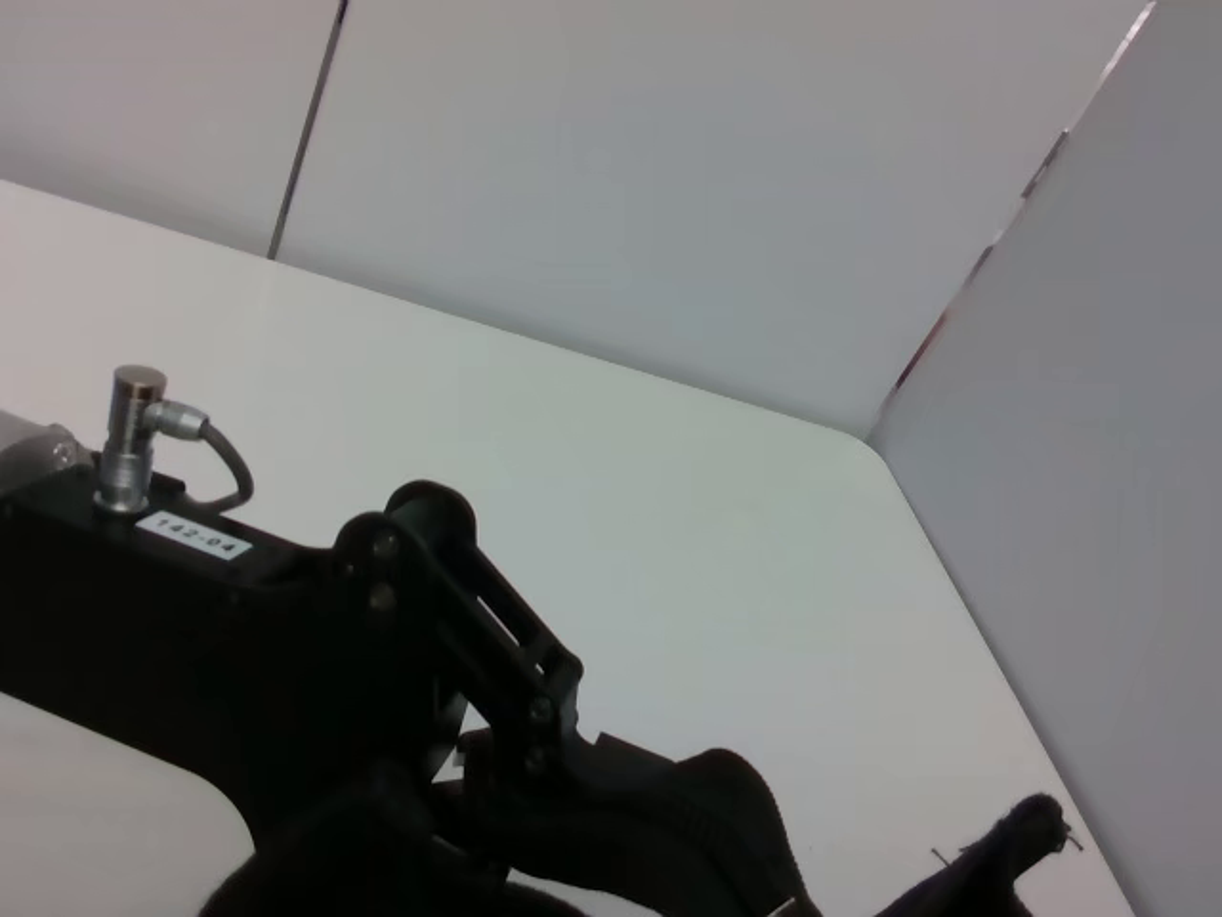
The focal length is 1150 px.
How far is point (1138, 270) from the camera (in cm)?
60.8
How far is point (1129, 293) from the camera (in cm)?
61.0
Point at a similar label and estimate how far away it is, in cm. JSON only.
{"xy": [201, 539], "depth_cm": 23.9}
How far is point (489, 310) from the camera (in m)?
0.694
